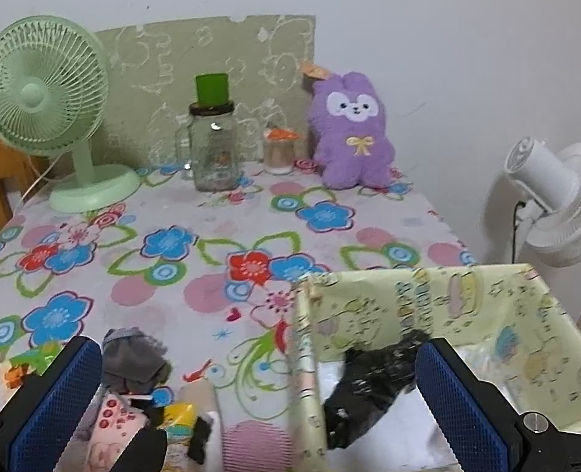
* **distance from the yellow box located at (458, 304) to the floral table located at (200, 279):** 26.9 cm
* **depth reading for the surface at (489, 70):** 67.9 cm
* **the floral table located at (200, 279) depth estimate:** 41.0 cm
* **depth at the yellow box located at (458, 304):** 27.3 cm
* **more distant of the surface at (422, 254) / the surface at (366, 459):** the surface at (422, 254)
